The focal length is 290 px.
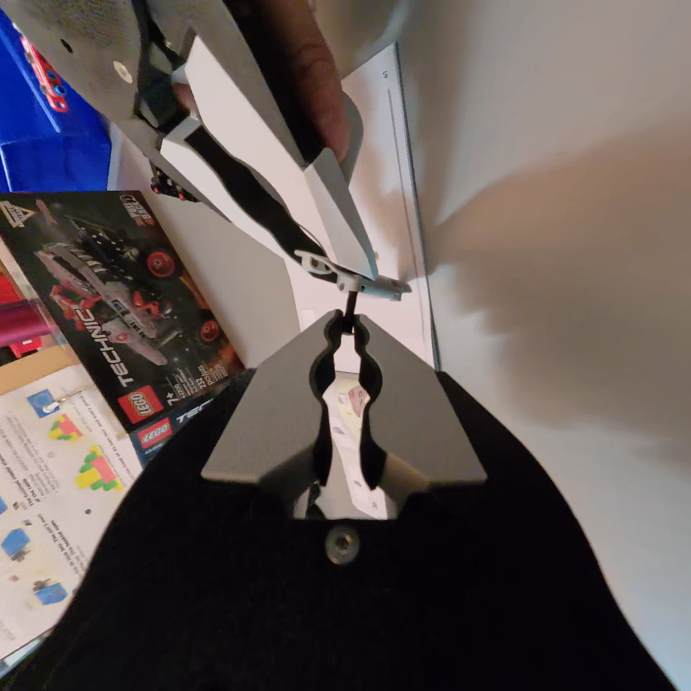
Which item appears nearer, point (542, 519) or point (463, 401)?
point (542, 519)

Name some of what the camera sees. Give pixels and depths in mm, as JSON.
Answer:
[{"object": "Lego set box", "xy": [123, 306], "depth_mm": 313}, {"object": "thin black axle pin", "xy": [351, 305], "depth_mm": 142}, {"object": "printed sheet", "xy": [56, 467], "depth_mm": 368}]

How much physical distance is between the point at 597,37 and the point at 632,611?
12.46 inches

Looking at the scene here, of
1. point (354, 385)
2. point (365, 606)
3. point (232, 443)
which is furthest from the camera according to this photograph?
point (354, 385)

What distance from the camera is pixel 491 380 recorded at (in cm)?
18.7

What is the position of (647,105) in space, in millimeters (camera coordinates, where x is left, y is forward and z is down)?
(-113, 109, -90)

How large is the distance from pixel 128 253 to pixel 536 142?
0.39 meters

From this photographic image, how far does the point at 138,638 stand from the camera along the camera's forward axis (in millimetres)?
40

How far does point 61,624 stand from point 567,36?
220 mm

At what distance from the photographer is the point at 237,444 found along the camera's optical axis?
72 millimetres

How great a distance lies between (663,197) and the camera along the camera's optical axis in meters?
0.12

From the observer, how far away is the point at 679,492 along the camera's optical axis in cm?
15.0

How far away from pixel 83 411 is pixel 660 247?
0.55 metres

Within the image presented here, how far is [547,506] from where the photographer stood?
5.9cm

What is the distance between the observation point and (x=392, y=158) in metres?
0.17

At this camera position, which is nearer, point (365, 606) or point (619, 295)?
point (365, 606)

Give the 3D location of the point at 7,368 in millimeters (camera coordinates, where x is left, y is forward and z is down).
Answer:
(418, 358, 28)

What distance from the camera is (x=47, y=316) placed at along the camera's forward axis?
11.33 inches
